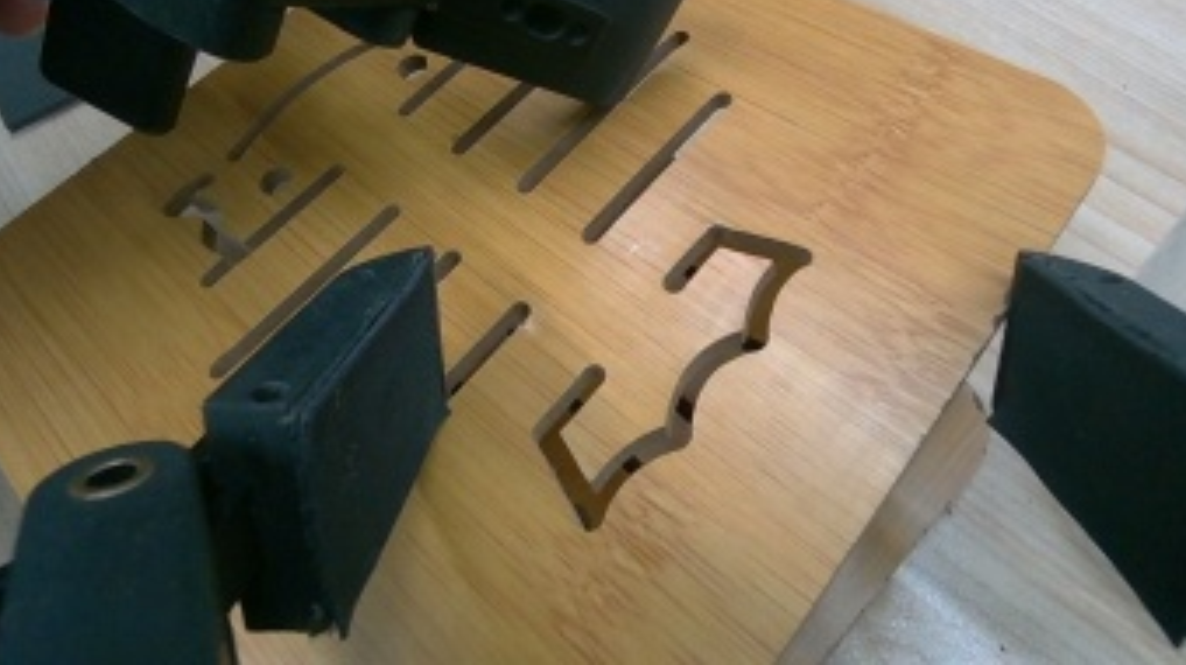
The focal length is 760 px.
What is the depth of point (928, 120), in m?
0.100
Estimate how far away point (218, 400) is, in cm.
6.0
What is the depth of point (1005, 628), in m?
0.135
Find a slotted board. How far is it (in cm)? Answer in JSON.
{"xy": [893, 155], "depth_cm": 9.8}
